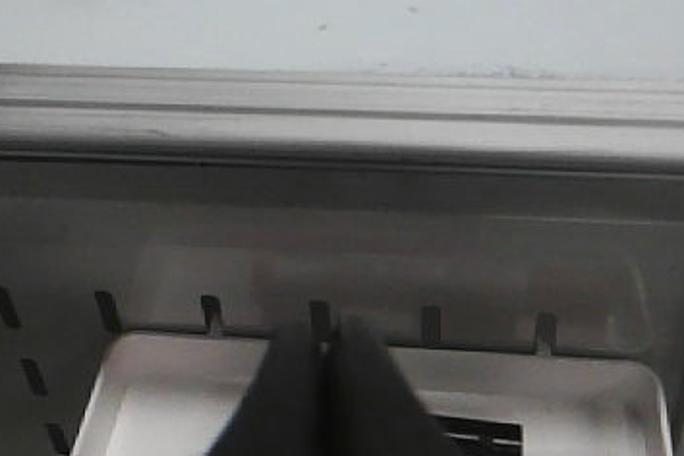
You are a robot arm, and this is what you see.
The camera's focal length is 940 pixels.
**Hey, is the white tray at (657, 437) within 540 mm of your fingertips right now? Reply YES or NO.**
YES

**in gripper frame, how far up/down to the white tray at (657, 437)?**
down by 137 mm

